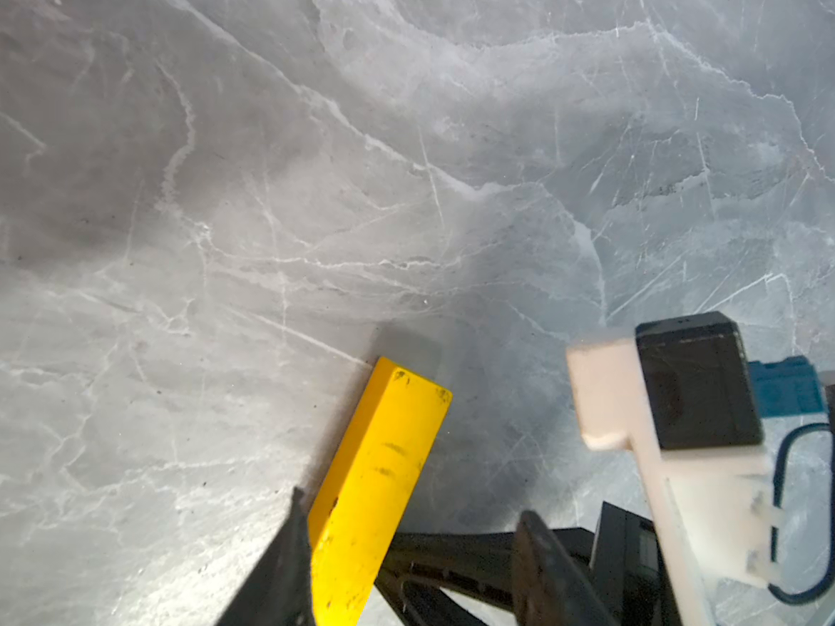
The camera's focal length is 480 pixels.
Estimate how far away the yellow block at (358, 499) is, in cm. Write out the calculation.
Actual span ~ 3.2 cm
Edge pixels: (322, 484), (400, 517)
Span in pixels = sqrt((400 - 322)**2 + (517 - 484)**2) = 85 px
Depth = focal length * actual span / span in pixels = 480 * 3.2 / 85 = 18.1 cm
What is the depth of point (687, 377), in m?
0.127
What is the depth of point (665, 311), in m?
0.267
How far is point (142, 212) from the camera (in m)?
0.143
